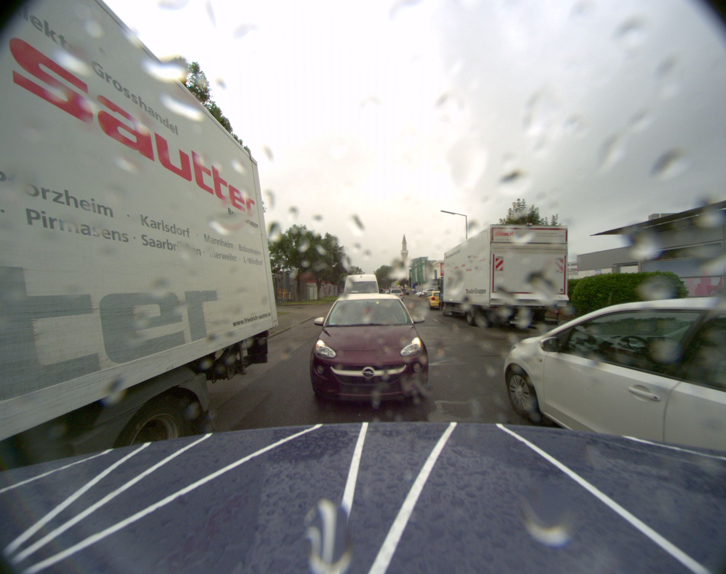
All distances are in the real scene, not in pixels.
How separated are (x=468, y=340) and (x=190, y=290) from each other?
803 centimetres

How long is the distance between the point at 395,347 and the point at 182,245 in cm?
276

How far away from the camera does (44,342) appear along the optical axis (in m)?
1.35

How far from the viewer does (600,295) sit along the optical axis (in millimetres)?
10758

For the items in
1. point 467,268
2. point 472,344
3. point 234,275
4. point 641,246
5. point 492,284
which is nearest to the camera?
point 234,275

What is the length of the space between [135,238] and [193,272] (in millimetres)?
630

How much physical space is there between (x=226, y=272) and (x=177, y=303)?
0.89 m

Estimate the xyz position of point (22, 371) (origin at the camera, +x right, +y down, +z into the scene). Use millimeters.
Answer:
(-1629, 405, 1261)

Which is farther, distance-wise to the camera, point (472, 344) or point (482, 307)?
point (482, 307)

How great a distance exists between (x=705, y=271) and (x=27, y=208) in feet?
71.7

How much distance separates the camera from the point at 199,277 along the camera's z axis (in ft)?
8.66

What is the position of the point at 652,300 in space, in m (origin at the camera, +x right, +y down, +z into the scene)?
(10.89, 0.52, 9.65)

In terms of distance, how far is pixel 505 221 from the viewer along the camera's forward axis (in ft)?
61.4

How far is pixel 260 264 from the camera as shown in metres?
4.05

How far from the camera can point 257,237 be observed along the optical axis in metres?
4.05

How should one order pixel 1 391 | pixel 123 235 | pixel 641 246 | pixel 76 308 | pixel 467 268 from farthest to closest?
pixel 641 246 > pixel 467 268 > pixel 123 235 > pixel 76 308 > pixel 1 391

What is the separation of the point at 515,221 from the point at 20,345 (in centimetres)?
2019

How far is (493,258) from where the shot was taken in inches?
340

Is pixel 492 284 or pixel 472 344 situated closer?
pixel 472 344

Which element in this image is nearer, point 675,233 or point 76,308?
point 76,308

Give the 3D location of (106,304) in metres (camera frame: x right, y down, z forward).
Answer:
(-1.63, 0.12, 1.69)

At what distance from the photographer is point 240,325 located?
323 centimetres

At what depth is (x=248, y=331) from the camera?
3323mm
